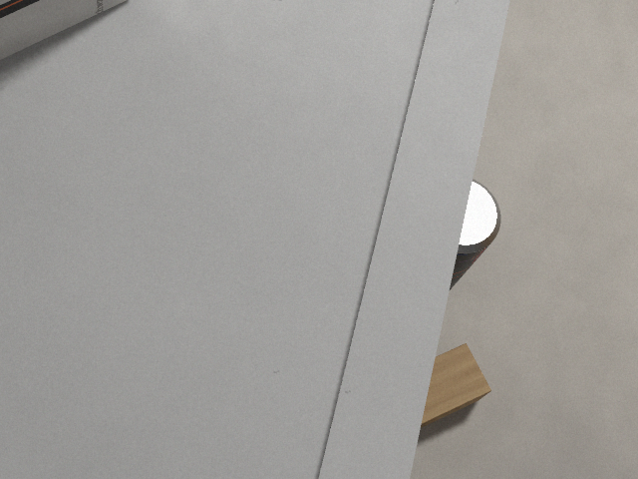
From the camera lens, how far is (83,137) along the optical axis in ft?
0.769

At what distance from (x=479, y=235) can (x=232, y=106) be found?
462mm

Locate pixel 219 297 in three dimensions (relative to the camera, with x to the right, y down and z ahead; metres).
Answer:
(-0.020, 0.012, 0.227)

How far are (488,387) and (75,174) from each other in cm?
57.0

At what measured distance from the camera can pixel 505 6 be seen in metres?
0.264

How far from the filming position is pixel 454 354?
767 millimetres

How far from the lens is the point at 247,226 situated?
0.234 metres

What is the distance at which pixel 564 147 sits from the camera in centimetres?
87.9

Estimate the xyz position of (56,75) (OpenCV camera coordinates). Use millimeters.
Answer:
(-57, -36, 239)

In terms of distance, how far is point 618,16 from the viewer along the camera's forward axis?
0.934 metres

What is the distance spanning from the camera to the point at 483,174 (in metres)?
0.858

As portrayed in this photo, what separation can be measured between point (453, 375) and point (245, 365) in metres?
0.554

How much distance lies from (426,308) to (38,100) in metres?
0.094

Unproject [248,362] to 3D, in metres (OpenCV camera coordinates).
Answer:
(-0.014, 0.025, 0.223)

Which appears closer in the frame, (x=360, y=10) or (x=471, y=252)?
(x=360, y=10)

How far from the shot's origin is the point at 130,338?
22.0cm

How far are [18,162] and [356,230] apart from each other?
73 mm

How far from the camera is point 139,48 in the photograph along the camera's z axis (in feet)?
0.802
